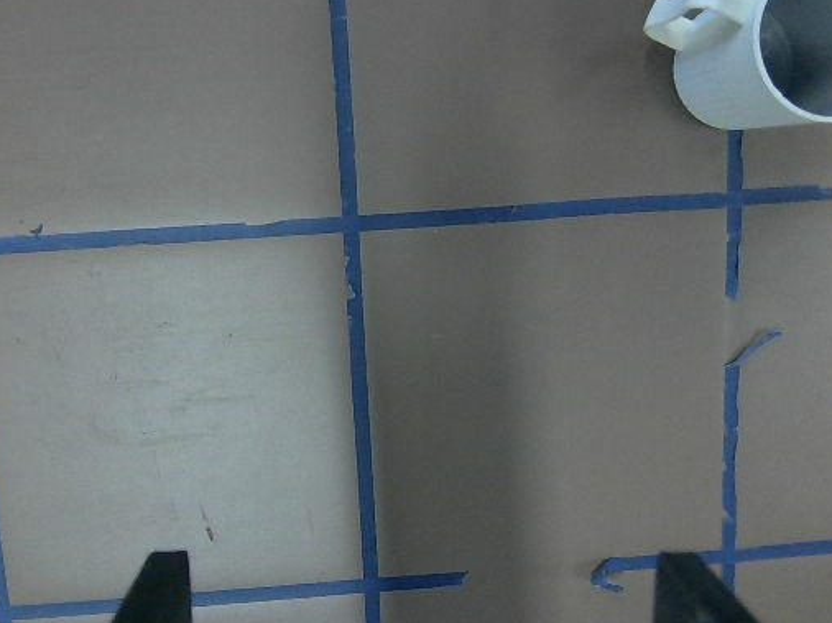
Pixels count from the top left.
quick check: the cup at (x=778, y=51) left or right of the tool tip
Should be right.

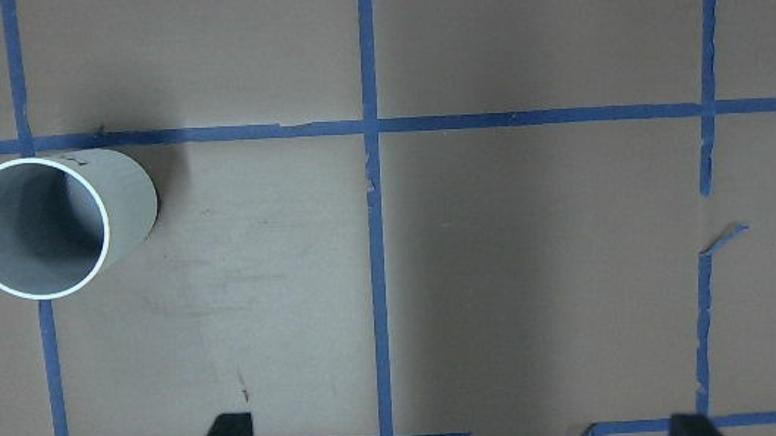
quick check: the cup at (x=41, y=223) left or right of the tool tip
Should be left.

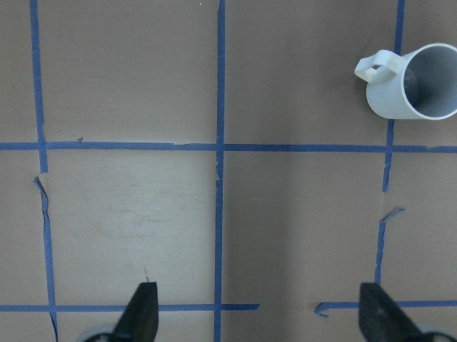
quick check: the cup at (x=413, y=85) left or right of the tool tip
Should be right.

